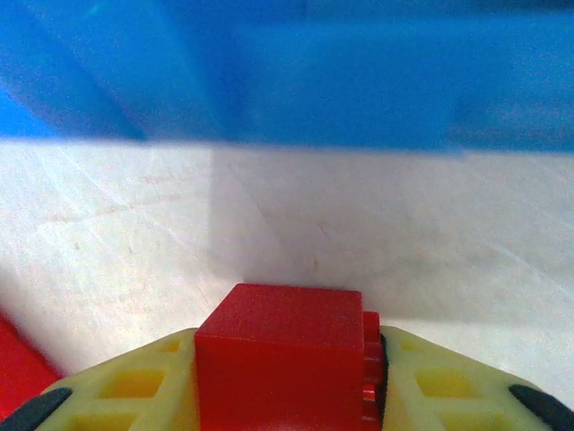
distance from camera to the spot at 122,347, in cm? From where the picture was taken, the spot at 122,347 is about 12.9 centimetres away.
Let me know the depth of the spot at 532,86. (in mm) Measured from the camera, the spot at 532,86 is 85 millimetres away.
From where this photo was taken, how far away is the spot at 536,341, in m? Relative to the camera, the spot at 536,341 sits at a depth of 0.098 metres.
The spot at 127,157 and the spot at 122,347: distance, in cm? In the real scene, the spot at 127,157 and the spot at 122,347 are separated by 7.0 centimetres, point to point.
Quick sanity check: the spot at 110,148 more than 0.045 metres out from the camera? Yes
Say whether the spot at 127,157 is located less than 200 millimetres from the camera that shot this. Yes
